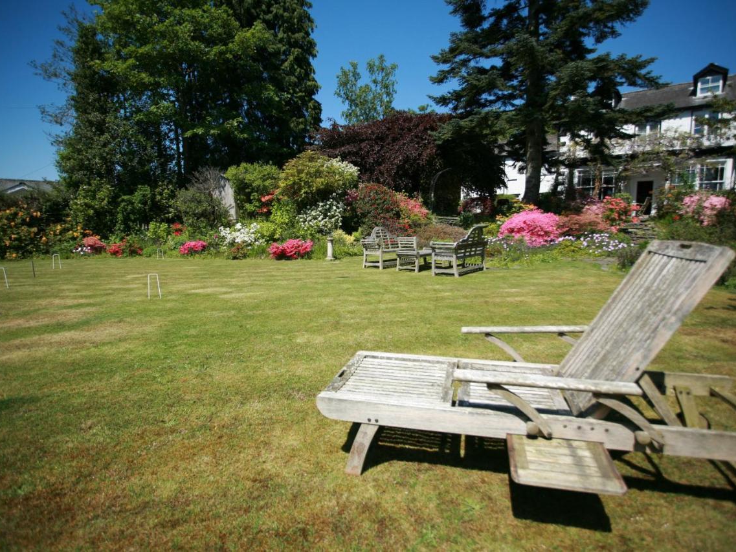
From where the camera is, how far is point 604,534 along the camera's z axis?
84.6 inches

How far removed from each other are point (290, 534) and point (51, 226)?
2451 cm

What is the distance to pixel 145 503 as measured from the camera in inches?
99.6

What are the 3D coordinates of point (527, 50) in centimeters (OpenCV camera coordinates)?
(661, -933, 1573)

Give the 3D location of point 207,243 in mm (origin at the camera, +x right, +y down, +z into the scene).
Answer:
(-7545, -1529, 18698)

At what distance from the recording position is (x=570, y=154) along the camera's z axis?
2366cm

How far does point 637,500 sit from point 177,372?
447 centimetres

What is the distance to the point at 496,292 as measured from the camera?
27.2 ft

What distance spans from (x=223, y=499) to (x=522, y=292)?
7.24 m

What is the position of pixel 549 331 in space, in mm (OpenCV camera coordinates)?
(1570, 474, 3265)

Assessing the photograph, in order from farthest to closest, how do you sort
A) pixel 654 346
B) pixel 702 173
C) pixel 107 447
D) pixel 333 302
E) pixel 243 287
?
1. pixel 702 173
2. pixel 243 287
3. pixel 333 302
4. pixel 107 447
5. pixel 654 346

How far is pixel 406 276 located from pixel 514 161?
1726cm

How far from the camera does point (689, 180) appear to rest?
19.8 m

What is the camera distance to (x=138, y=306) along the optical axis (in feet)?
25.8

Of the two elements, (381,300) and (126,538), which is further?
(381,300)

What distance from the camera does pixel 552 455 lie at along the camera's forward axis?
7.42ft

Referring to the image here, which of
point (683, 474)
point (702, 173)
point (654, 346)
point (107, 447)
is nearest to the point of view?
point (654, 346)

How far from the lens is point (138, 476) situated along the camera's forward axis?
278cm

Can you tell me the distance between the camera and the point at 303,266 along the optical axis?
44.3 feet

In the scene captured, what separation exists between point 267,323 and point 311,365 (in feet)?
6.74

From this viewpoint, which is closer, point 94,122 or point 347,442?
point 347,442

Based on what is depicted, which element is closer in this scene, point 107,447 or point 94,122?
point 107,447

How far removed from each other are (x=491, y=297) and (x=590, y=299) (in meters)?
1.87
